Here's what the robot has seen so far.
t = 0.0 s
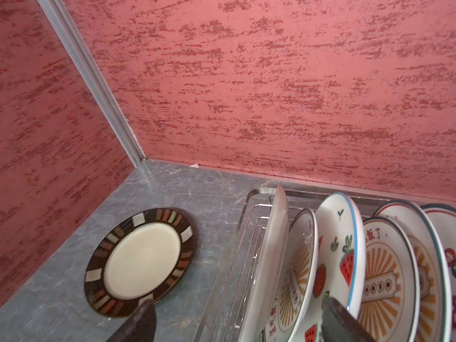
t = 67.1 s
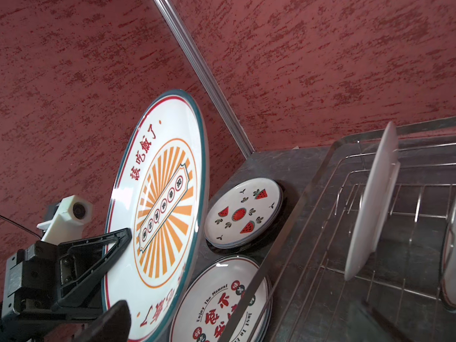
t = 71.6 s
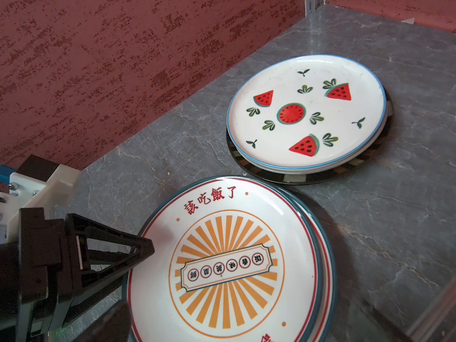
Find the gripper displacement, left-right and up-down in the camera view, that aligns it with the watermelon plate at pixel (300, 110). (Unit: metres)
0.096 meters to the right and 0.035 meters up

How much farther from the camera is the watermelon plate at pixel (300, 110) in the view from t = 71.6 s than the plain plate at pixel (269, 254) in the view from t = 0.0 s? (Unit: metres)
0.110 meters

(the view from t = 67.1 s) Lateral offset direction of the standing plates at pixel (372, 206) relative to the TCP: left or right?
right

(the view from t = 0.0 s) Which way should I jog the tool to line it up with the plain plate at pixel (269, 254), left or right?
right

